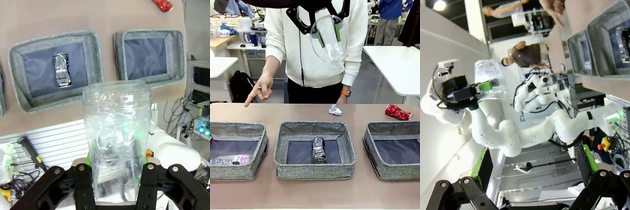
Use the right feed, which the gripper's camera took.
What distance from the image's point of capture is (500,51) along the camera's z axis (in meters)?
5.411

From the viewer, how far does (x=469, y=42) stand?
12.658ft

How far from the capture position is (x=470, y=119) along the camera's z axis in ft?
10.521

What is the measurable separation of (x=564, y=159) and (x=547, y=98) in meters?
2.610

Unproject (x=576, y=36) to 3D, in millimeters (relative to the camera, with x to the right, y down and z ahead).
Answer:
(286, -378, 806)

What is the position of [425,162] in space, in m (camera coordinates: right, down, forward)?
(-1.230, 0.701, 1.636)

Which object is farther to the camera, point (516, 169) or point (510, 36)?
point (510, 36)

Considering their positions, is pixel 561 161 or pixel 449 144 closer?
pixel 449 144

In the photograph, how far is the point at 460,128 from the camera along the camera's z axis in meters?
2.700

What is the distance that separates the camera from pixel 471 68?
379.4 cm

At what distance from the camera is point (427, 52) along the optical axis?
2.069 meters

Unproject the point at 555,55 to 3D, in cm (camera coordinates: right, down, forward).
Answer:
(42.3, -69.7, 217.9)

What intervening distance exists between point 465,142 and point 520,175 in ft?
5.645

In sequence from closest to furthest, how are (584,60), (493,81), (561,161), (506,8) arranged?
1. (493,81)
2. (584,60)
3. (506,8)
4. (561,161)

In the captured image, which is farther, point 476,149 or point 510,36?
point 510,36

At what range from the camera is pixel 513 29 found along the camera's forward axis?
5150 millimetres

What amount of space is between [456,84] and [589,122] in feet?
2.378

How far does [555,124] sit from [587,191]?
2.657 feet

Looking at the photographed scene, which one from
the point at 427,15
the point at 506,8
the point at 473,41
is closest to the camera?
the point at 427,15

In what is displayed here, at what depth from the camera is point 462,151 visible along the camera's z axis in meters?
2.573

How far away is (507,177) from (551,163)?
1.171m

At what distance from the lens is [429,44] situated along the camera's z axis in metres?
2.119

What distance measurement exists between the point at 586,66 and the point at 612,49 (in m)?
0.212
